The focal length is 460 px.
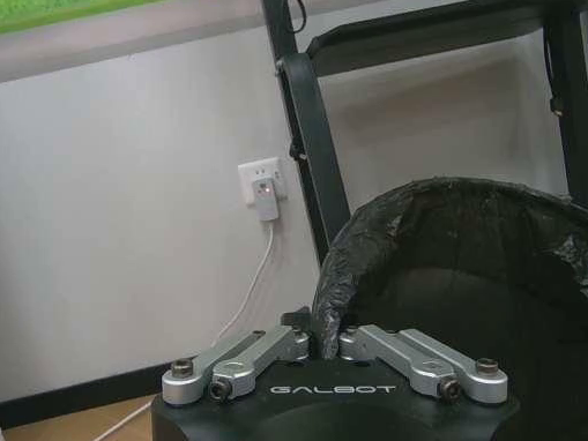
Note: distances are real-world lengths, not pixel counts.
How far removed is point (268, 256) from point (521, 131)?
0.593 metres

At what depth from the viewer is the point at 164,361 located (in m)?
0.951

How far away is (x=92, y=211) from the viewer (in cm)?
90.6

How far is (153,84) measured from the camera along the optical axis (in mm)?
881

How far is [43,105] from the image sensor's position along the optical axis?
87.0 cm

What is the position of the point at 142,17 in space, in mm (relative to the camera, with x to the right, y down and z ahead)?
(-289, -387, 861)

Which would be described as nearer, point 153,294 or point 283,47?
point 283,47

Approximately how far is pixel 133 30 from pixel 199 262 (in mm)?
470

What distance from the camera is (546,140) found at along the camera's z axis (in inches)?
37.67

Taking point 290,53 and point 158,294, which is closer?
point 290,53

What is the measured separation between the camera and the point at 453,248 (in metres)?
0.262

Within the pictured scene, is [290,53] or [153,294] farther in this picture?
[153,294]

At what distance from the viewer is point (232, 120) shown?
35.50 inches

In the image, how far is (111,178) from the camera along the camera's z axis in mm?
900

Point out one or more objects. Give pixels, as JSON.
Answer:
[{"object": "white cable", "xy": [253, 281]}]

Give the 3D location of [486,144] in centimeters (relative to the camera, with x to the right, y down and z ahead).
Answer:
(40.3, -15.8, 94.8)

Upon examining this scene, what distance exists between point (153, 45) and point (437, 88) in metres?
0.570

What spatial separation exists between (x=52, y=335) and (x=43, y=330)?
0.81 inches
